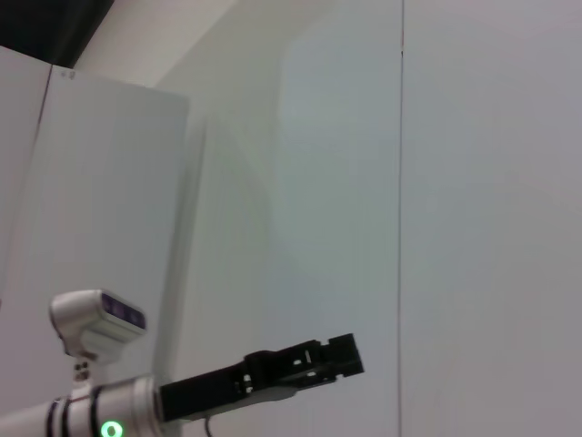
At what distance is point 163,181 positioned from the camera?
133.7 cm

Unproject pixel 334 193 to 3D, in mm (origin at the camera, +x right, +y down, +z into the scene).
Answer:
(60, -44, 884)

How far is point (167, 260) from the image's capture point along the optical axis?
4.175ft

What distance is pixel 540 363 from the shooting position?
56.6 cm

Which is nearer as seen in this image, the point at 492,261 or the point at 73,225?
the point at 492,261

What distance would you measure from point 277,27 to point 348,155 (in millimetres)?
430

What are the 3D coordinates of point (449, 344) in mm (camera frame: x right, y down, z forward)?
(181, 147, 656)

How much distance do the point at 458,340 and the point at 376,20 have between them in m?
0.524

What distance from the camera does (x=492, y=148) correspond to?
2.163 ft

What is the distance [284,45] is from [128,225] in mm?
533

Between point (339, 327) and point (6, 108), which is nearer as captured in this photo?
point (339, 327)

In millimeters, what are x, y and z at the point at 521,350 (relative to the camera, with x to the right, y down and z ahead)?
(236, 136, 584)

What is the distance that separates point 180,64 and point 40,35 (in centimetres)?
212.5

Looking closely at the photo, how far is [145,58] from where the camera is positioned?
1878 mm

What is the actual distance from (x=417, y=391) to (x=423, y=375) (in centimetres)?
2.1

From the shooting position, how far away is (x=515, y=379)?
23.03 inches

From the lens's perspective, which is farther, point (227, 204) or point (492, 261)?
point (227, 204)

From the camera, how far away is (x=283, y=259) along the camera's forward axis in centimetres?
96.1

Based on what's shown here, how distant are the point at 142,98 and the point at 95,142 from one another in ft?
0.564

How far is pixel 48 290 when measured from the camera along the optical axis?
3.762 ft

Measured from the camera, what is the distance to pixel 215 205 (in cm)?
122.0

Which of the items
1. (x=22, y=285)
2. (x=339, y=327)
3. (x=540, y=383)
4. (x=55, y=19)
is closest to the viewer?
(x=540, y=383)

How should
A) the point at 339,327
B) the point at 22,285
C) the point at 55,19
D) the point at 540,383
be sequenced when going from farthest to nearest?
the point at 55,19 > the point at 22,285 > the point at 339,327 > the point at 540,383
